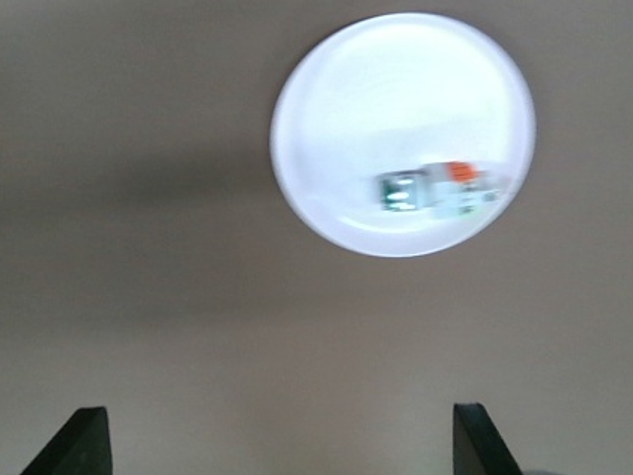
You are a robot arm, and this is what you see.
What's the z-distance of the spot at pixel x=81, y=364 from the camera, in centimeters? 54.2 cm
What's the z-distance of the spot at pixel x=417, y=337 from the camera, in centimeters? 51.4 cm
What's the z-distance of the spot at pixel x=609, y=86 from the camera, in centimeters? 40.4 cm
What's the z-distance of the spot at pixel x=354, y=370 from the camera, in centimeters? 53.4 cm
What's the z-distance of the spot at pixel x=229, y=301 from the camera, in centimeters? 50.3 cm
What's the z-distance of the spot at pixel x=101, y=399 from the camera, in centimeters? 56.1 cm
